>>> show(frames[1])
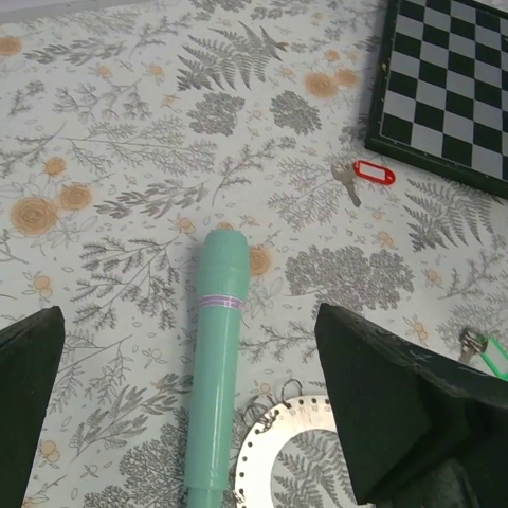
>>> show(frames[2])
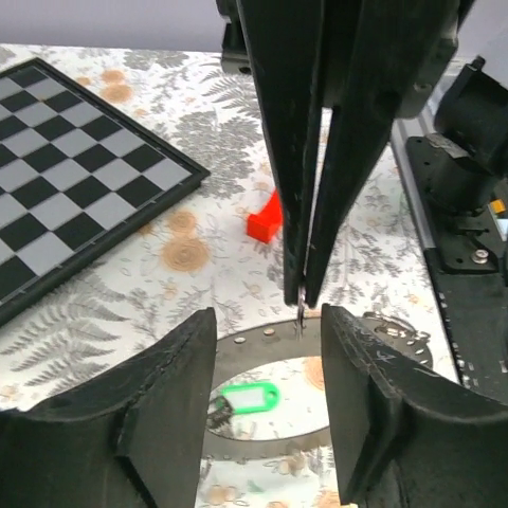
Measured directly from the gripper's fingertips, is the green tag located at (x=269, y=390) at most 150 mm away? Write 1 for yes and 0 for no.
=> 0
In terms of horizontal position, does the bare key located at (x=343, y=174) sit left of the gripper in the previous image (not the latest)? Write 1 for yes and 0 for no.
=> 0
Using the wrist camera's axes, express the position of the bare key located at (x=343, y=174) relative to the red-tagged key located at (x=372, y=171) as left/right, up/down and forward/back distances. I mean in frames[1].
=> Left 33 mm, then down 3 mm, then back 5 mm.
